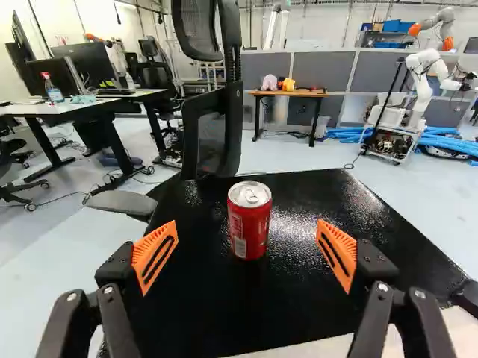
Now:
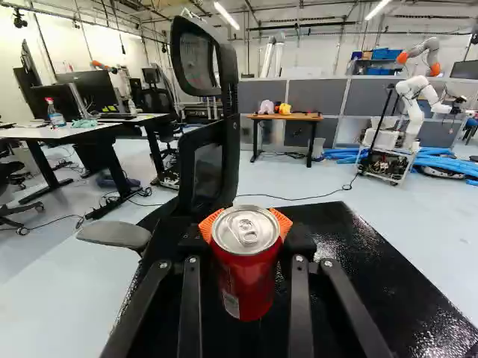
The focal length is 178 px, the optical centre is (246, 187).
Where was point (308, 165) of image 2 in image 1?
[311, 145]
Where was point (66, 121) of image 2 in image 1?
[64, 97]
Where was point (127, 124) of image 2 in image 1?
[126, 99]
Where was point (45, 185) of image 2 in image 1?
[48, 163]
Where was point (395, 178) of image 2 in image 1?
[398, 157]
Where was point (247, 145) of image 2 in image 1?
[249, 124]
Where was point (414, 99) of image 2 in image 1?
[424, 74]
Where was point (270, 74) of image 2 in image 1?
[274, 45]
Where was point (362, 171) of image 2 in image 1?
[365, 151]
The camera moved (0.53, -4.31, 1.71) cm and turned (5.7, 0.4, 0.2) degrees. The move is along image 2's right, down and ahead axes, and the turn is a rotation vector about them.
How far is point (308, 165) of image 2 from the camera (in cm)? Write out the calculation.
Match in image 1: (311, 145)
Lens distortion: small
With the camera's turn undone = (311, 145) rotated by (-5.7, -0.4, -0.2) degrees = (308, 163)
Parallax in y = 163 - 165 = -2 px, too small to triangulate
Depth by eye ≈ 272.2 cm
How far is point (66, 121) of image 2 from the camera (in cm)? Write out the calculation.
Match in image 1: (64, 97)
Lens distortion: too large to triangulate
Depth by eye ≈ 157.5 cm
